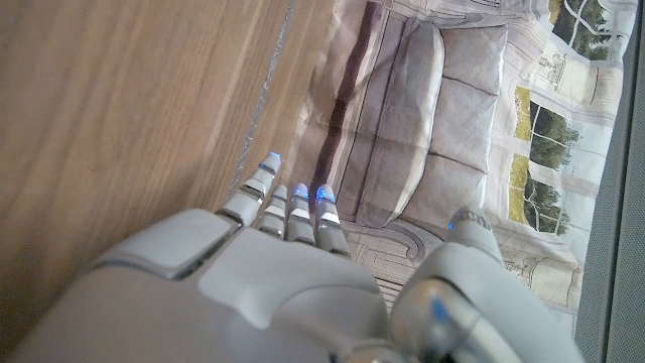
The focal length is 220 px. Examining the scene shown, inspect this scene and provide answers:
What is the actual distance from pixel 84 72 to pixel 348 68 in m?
0.55

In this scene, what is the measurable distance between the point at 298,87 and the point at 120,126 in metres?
0.40

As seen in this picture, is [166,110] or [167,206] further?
[167,206]

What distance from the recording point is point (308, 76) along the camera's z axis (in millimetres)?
541

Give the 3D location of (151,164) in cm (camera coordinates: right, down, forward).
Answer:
(-11.3, -1.5, 14.4)

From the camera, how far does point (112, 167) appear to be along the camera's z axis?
0.12 metres

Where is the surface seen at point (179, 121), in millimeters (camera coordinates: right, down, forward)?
(-103, -44, 158)

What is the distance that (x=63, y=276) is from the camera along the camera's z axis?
11.0cm

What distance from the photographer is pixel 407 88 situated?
0.54m

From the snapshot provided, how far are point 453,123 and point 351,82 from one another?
0.26 metres

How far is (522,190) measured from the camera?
518mm

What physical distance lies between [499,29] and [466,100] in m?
0.22

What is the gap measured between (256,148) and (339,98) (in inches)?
11.78

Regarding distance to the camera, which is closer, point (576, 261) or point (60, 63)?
point (60, 63)

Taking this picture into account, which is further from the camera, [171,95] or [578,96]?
[578,96]

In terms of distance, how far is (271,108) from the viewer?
34.2 cm

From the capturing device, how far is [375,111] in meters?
0.53

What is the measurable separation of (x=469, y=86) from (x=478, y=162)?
17.4 cm

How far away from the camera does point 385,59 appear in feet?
1.92

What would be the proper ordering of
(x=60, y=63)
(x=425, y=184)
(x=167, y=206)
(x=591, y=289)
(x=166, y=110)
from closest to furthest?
1. (x=60, y=63)
2. (x=166, y=110)
3. (x=167, y=206)
4. (x=425, y=184)
5. (x=591, y=289)

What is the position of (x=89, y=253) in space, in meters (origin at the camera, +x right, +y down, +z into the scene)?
(-0.127, 0.032, 0.120)

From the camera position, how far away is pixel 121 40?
0.345ft

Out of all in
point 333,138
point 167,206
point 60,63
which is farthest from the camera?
point 333,138
